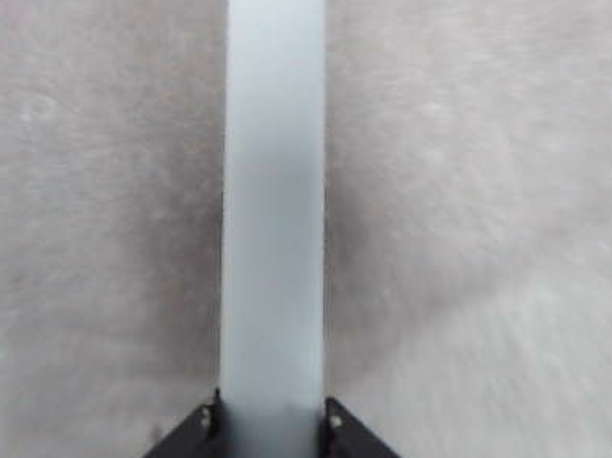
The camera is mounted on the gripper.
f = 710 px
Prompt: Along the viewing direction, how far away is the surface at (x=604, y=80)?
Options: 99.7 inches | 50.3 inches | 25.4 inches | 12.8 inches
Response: 12.8 inches

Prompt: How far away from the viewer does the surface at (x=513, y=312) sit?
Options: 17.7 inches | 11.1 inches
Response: 11.1 inches

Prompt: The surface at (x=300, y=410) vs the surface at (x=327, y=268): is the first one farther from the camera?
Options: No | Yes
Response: No

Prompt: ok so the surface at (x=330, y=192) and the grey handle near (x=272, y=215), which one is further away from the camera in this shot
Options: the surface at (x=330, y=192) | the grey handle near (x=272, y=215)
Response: the surface at (x=330, y=192)

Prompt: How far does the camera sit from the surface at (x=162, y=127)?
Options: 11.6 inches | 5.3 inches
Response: 11.6 inches

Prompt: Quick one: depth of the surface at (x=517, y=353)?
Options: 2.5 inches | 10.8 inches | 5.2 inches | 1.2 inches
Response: 10.8 inches

